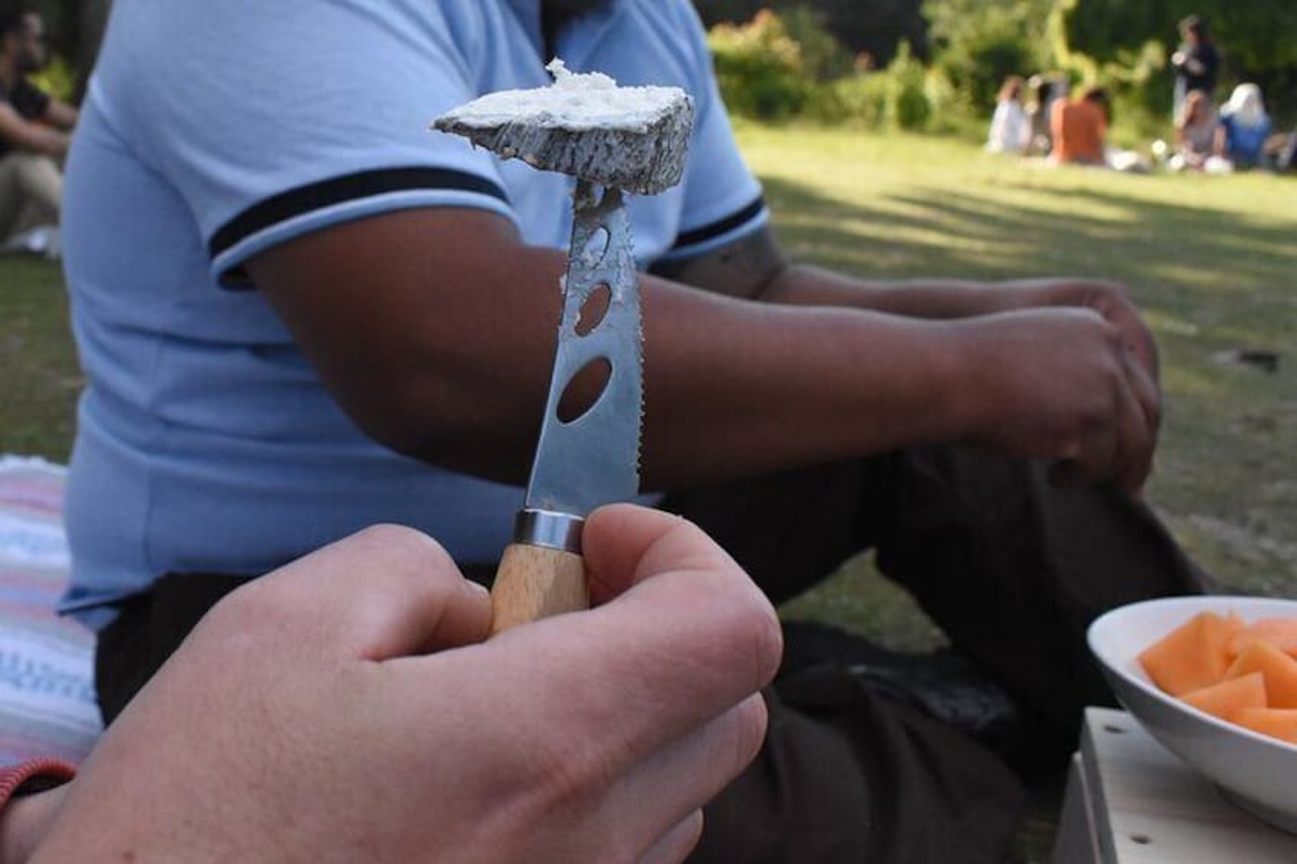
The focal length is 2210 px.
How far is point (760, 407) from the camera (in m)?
0.872
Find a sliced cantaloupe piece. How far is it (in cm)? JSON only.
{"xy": [1192, 653], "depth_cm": 82.3}
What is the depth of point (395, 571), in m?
0.576
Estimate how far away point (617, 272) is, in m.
0.612
